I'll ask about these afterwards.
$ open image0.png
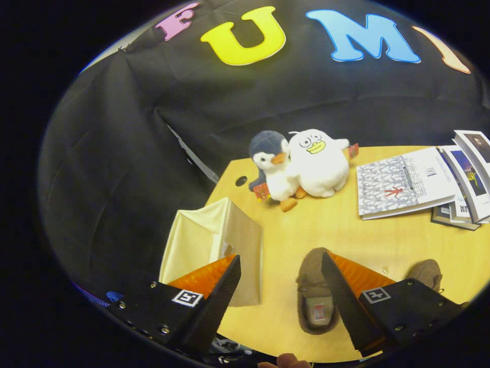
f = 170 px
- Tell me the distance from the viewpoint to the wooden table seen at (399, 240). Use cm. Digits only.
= 22.6
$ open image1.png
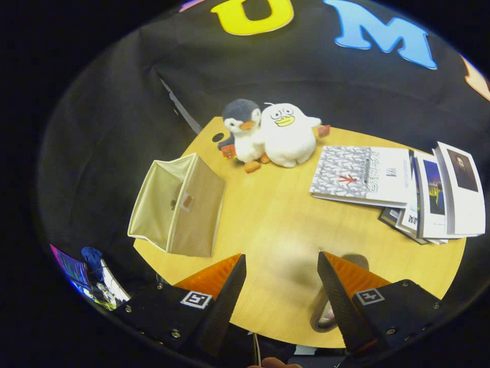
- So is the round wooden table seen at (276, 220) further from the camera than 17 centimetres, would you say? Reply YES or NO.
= YES.
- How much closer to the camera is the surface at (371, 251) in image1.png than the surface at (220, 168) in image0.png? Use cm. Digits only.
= 73.3
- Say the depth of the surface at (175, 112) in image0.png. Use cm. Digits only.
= 74.9
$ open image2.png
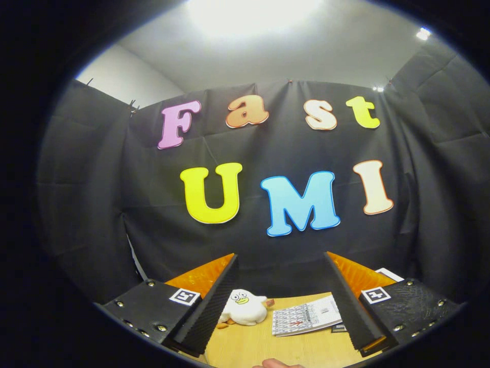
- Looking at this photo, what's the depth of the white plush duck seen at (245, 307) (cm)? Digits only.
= 41.4
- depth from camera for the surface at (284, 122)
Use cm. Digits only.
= 76.3
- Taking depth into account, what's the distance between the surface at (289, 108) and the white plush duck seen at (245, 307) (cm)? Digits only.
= 102.1
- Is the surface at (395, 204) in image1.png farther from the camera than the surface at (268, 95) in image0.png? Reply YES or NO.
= NO.
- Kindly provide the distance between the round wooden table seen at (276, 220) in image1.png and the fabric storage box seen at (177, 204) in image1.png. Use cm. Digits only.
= 23.9
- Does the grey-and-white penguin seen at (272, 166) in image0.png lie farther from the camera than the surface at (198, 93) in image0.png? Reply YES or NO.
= NO.
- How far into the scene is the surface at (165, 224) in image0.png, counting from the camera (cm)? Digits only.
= 86.0
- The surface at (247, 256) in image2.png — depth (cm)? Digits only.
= 69.1
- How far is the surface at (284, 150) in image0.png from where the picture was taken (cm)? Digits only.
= 36.7
